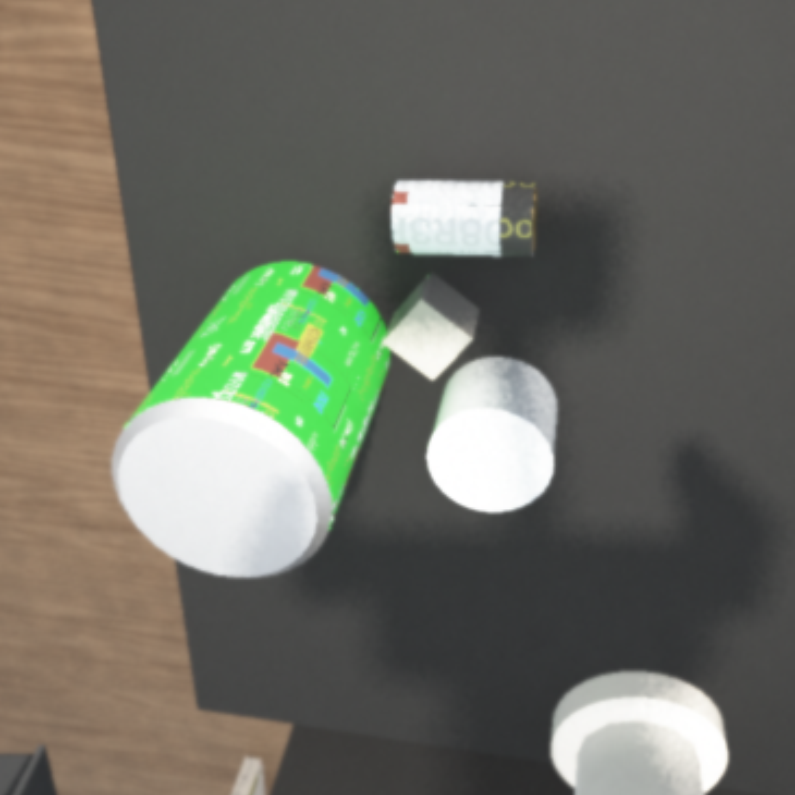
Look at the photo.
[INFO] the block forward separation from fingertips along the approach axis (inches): 10.4
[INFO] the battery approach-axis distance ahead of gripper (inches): 10.0
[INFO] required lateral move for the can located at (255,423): left
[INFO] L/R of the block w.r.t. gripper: left
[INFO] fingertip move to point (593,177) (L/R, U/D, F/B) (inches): 1.9 to the right, 0.6 up, 10.7 forward
